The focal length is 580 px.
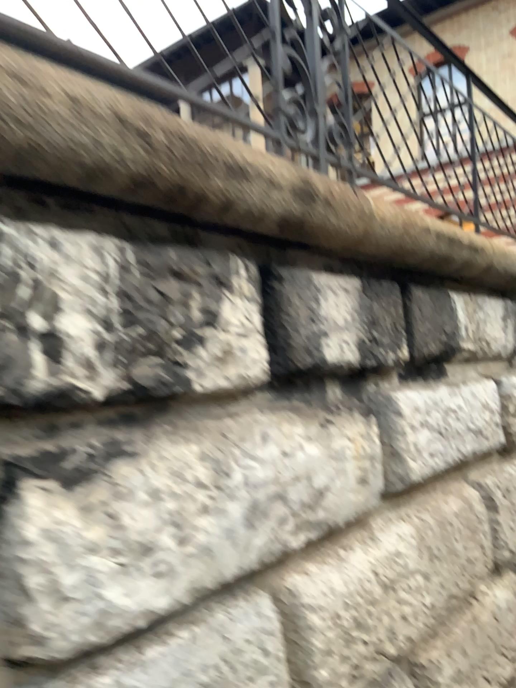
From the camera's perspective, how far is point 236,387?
1.47 meters

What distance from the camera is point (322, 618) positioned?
1.50 metres

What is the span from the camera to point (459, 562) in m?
2.22

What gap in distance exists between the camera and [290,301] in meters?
1.63

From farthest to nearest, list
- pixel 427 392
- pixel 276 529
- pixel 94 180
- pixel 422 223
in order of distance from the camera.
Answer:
pixel 427 392, pixel 422 223, pixel 276 529, pixel 94 180

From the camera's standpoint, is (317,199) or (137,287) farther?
(317,199)

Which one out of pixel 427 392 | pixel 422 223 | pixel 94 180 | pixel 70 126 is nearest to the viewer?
pixel 70 126

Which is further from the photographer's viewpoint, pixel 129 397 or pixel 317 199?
pixel 317 199

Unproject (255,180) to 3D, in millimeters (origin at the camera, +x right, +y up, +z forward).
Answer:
(-4, 369, 1361)

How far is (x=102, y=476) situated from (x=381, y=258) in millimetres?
1388

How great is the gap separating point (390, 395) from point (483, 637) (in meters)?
1.11

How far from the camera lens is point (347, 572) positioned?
5.27ft

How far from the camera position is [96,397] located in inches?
44.1

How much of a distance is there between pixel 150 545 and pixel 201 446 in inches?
9.6

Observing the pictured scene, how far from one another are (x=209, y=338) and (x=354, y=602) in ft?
2.83

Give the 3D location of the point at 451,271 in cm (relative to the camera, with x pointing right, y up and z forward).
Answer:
(79, 26, 235)

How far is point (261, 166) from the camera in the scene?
135cm

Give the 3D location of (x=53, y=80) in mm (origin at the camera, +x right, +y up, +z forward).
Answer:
(-328, 414, 933)

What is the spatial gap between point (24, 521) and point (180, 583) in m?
0.38

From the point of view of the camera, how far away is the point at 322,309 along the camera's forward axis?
68.9 inches

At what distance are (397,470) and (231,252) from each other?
104 centimetres

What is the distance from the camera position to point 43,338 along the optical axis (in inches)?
41.0

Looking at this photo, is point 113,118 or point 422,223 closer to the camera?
point 113,118
